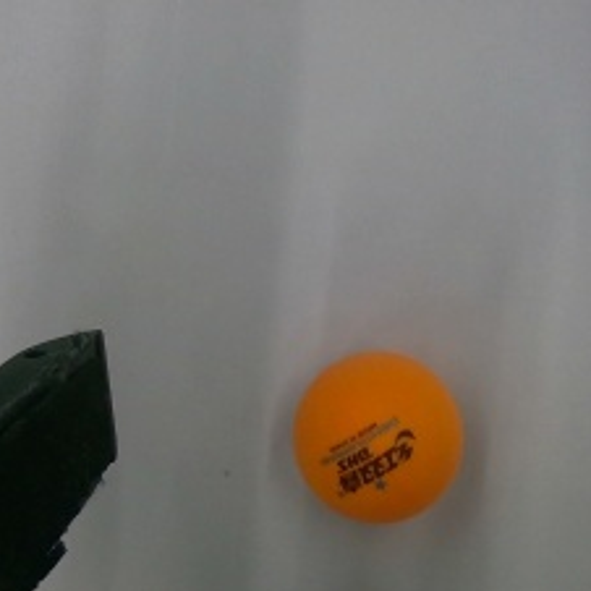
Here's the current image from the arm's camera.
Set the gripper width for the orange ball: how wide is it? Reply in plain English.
The orange ball has a width of 38mm.
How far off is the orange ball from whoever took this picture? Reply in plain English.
The camera is separated from the orange ball by 120mm.
